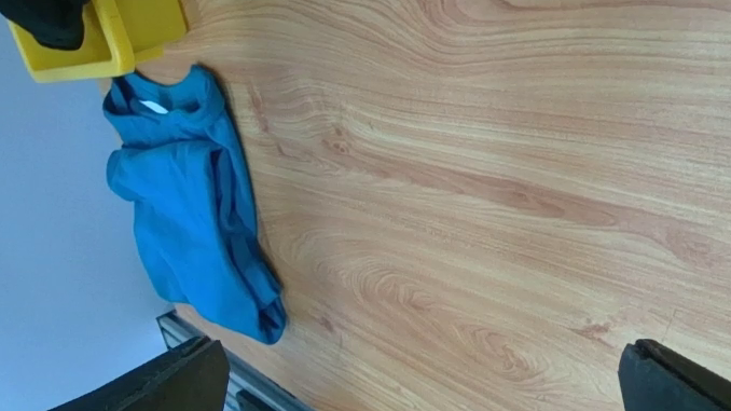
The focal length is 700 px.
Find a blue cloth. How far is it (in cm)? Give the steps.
Pixel: (179, 170)
Edges: (152, 82), (219, 323)
Span in the image = √((219 − 152)² + (323 − 82)²) = 250 px
True span ≈ 21.7 cm
Depth = focal length × true span ÷ span in the image = 700 × 21.7 ÷ 250 = 60.8 cm
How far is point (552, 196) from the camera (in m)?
0.318
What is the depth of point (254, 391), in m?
0.743
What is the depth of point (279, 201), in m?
0.519
